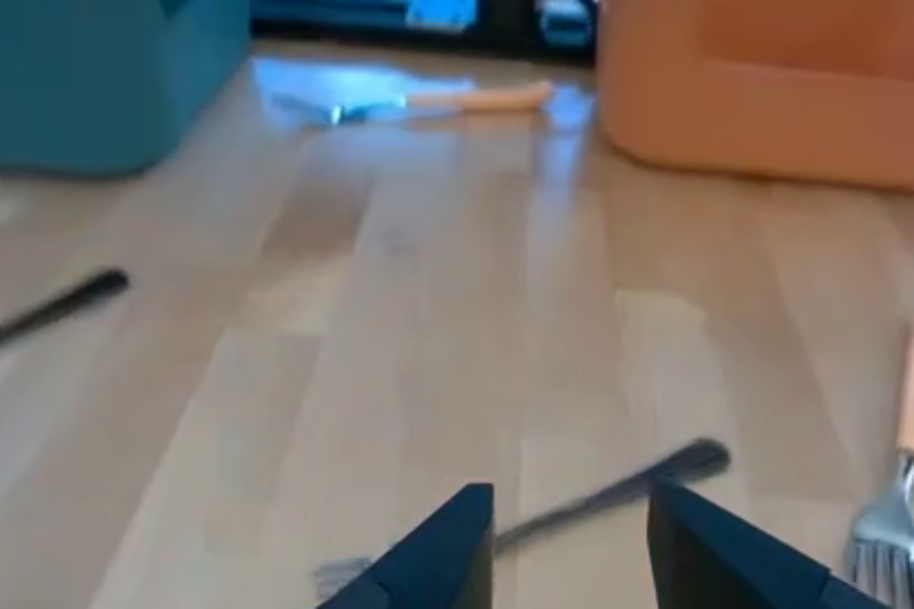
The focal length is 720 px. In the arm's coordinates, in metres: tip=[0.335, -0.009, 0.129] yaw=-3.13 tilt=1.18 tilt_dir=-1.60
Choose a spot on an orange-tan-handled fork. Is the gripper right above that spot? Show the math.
Orange-tan-handled fork: pixel (881, 535)
Where the gripper would land: below the image
Error right in the image ≈ 0.148 m
Error up in the image ≈ 0.097 m
Image right, in the arm's axes = (cos(yaw), sin(yaw)) = (cos(-3.13), sin(-3.13)) = (-1.000, -0.012)
Image up, in the arm's axes = (-sin(yaw), cos(yaw)) = (0.012, -1.000)
Move = error right × image right + error up × image up = 0.148 × (-1.000, -0.012) + 0.097 × (0.012, -1.000) = (-0.147, -0.099) m
Goal = tip + move = (0.335, -0.009) + (-0.147, -0.099) = (0.188, -0.108) m
Length of the move = √((-0.147)² + (-0.099)²) = 0.177 m
Lined up (within 0.02 m)? 0.177 ≥ 0.02, so no
